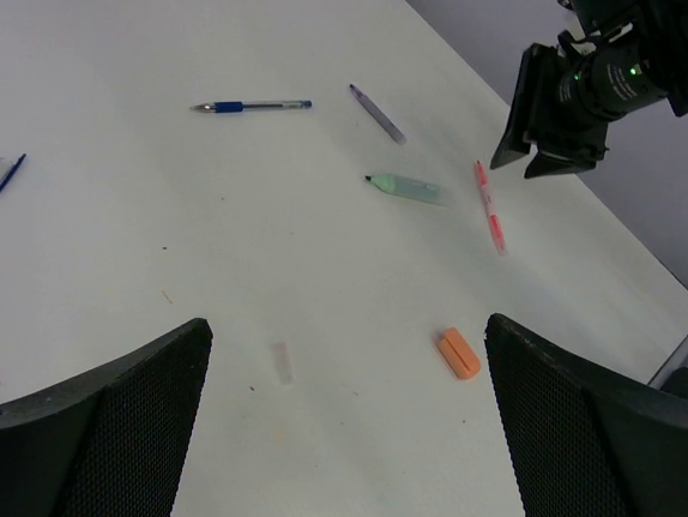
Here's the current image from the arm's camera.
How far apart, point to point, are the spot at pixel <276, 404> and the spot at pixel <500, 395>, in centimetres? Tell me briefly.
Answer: Looks like 24.4 cm.
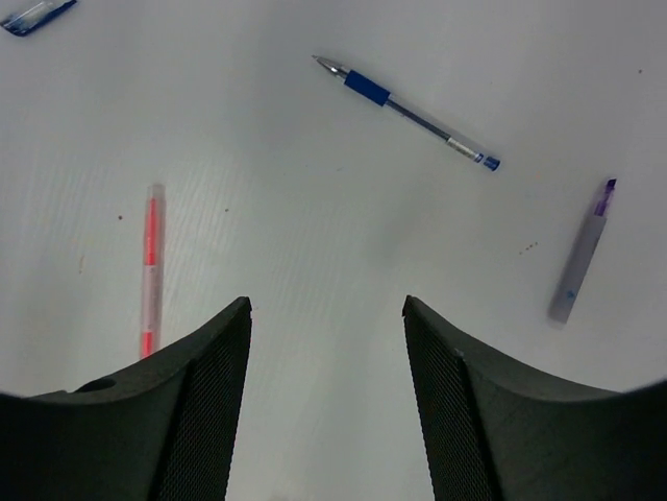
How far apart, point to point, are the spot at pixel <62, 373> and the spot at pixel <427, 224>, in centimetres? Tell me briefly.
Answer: Looks like 28.8 cm.
